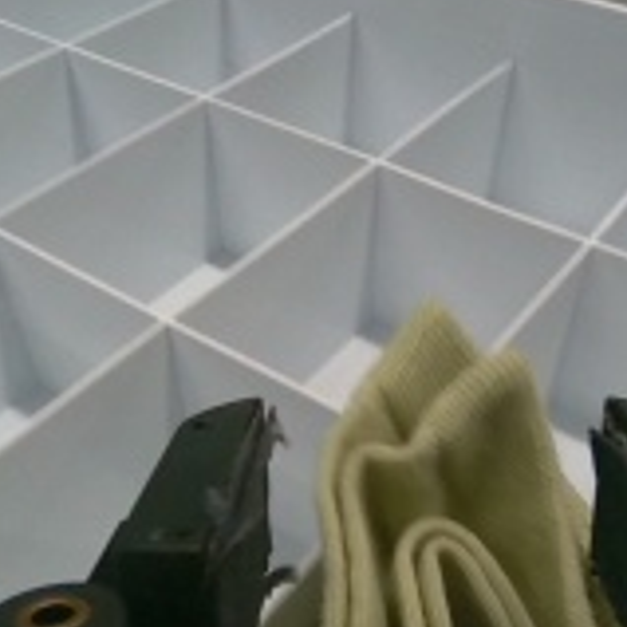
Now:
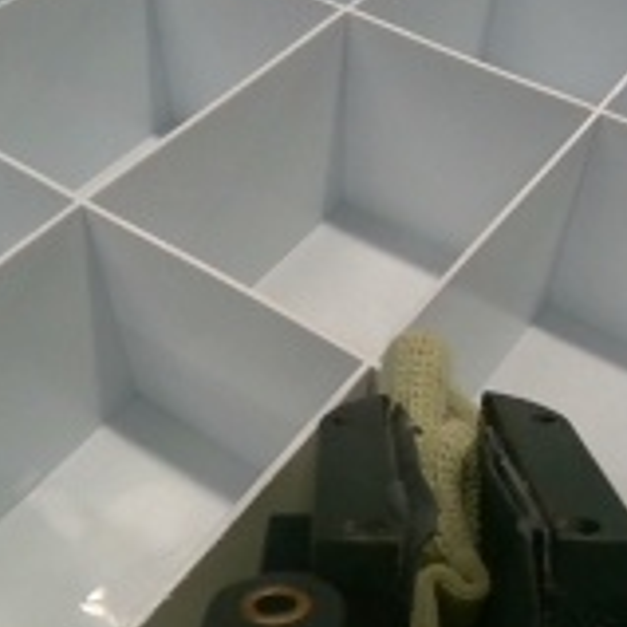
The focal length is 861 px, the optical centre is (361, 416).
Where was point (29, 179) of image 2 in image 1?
[123, 304]
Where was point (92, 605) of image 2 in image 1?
out of view
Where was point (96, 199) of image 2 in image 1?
[179, 319]
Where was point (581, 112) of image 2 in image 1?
[574, 243]
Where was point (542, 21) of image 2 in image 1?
[541, 165]
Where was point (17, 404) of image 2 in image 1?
[105, 490]
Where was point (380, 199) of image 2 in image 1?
[406, 316]
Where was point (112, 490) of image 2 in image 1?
hidden
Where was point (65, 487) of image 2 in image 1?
hidden
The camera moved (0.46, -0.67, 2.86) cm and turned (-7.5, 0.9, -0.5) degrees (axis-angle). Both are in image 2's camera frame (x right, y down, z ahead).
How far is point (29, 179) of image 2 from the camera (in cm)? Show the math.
In image 1: (123, 304)
Lens distortion: small
With the camera's turn undone = (123, 304) rotated by (7.5, -0.9, 0.5) degrees = (103, 184)
Shift in x = 103 - 29 = 74 px
Pixels from centre = 103 - 361 = -258 px
Depth = (focal length * move right - pixels from centre * move ahead) / shift = (861 * 0.46 - (-258) * 2.86) / 74 = (396.06 - (-737.88)) / 74 = 1133.94 / 74 = 15.3 cm
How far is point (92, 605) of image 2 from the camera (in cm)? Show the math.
In image 1: out of view, so can't triangulate
Depth ≈ 16.4 cm
